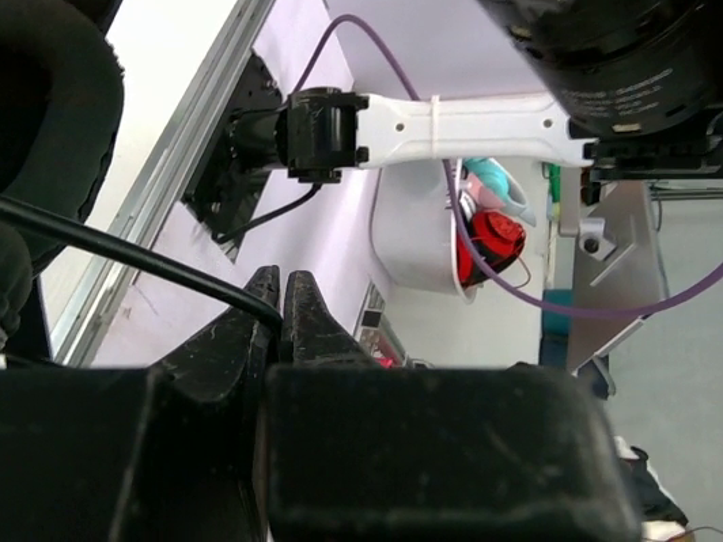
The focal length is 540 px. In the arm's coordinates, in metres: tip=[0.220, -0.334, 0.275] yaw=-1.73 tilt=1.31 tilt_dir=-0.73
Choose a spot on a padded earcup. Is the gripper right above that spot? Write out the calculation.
Padded earcup: at (3, 94)
Spot straight below the gripper: left of the picture
Offset right in the picture ≈ -0.043 m, after correcting for the viewing angle (in raw pixels, the point is right of the landing spot)
Offset up in the picture ≈ 0.051 m
Picture right, in the arm's axes = (cos(yaw), sin(yaw)) = (cos(-1.73), sin(-1.73)) = (-0.159, -0.987)
Picture up, in the arm's axes = (-sin(yaw), cos(yaw)) = (0.987, -0.159)
Move = offset right × picture right + offset up × picture up = -0.043 × (-0.159, -0.987) + 0.051 × (0.987, -0.159) = (0.057, 0.034) m
Target = tip + move = (0.220, -0.334) + (0.057, 0.034) = (0.277, -0.300) m
Length of the move = √(0.057² + 0.034²) = 0.066 m
Lined up (within 0.02 m)? 0.066 ≥ 0.02, so no
